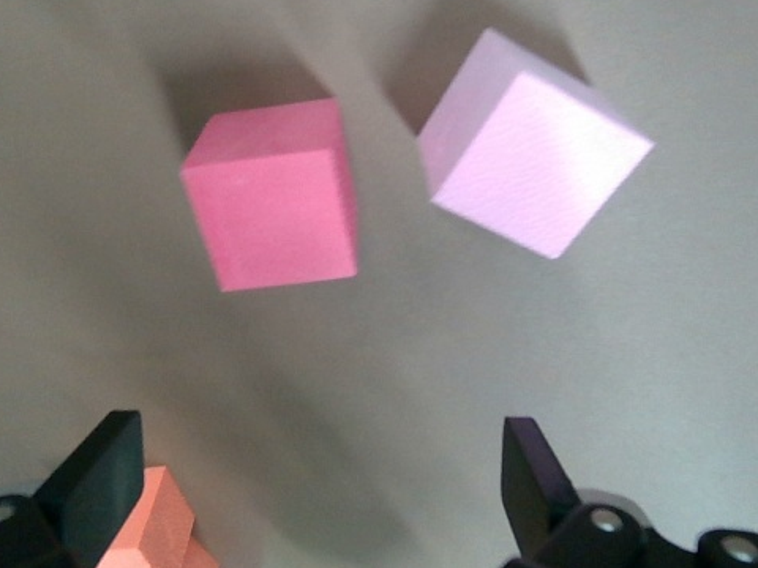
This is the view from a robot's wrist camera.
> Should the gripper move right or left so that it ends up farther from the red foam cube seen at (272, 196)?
Right.
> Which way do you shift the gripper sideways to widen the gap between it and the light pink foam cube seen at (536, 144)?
Left.
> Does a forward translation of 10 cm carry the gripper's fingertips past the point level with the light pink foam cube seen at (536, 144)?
Yes.
